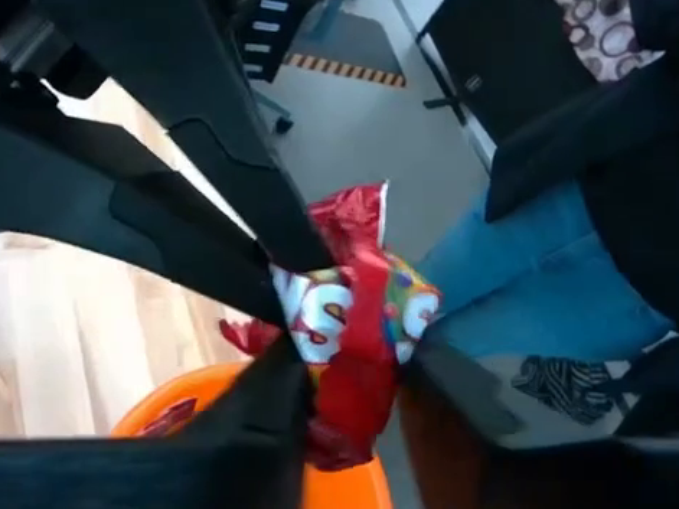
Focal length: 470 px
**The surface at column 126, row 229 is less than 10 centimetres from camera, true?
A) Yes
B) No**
A) Yes

